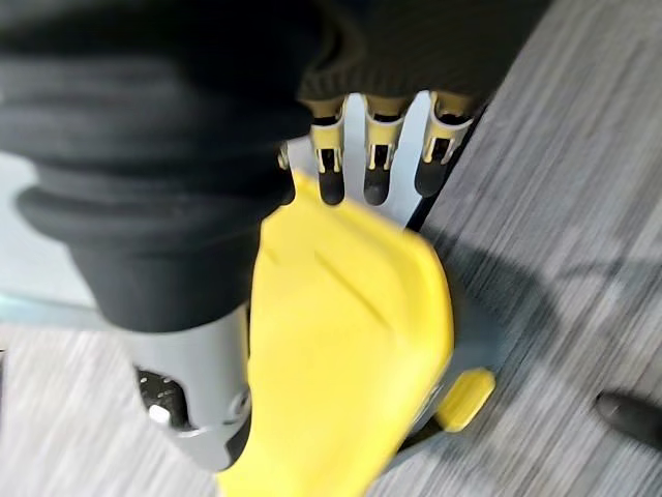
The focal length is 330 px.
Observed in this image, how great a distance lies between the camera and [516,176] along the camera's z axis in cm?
60.6

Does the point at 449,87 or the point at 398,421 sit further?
the point at 398,421

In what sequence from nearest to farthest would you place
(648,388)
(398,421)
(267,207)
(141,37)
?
(141,37) < (267,207) < (398,421) < (648,388)

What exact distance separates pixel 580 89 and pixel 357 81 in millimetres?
746

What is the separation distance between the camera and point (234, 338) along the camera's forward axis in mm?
67

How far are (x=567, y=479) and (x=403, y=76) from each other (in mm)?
632

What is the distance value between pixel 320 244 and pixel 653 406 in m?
0.512

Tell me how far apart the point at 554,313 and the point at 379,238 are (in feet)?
1.348

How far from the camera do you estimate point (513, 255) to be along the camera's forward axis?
576 mm

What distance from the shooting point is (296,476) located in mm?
282

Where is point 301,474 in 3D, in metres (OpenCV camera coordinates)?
(-0.013, 0.182, 0.279)

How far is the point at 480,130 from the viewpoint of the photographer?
66.6 centimetres

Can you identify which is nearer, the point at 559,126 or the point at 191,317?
the point at 191,317

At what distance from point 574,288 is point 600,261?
55 mm

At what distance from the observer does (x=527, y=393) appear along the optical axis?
516 millimetres

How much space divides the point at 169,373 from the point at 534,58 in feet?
2.799

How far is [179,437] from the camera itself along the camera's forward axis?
72mm

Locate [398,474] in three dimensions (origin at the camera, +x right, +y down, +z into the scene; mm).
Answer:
(150, 384, 589)

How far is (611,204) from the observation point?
517mm

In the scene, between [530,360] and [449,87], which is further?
[530,360]

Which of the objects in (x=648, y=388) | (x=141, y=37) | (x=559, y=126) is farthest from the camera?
(x=559, y=126)

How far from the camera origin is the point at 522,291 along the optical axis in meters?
0.556

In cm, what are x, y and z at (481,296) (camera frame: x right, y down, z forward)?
(29.9, 6.0, 58.9)
